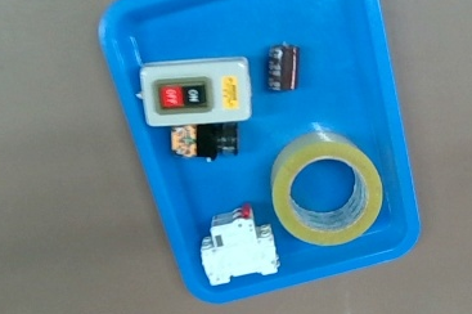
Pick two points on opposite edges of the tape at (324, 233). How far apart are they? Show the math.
Physical span ≈ 11.1 cm
Opposite edges: (272, 188), (382, 188)
Span in the image = 382 - 272 = 110 px
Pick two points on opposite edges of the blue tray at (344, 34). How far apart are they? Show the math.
Physical span ≈ 26.3 cm
Opposite edges: (141, 160), (396, 90)
Span in the image = √((396 - 141)² + (160 - 90)²) = 264 px
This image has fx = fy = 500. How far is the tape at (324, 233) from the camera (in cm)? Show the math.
Depth = focal length × physical span / span in the image = 500 × 11.1 / 110 = 50.5 cm
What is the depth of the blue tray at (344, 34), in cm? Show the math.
Depth = focal length × physical span / span in the image = 500 × 26.3 / 264 = 49.8 cm
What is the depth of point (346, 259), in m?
0.546
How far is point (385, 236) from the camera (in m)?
0.553
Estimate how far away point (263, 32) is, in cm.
49.7
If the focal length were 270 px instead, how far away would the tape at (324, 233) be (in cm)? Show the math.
Depth = focal length × physical span / span in the image = 270 × 11.1 / 110 = 27.2 cm
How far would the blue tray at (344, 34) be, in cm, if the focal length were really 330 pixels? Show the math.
Depth = focal length × physical span / span in the image = 330 × 26.3 / 264 = 32.9 cm
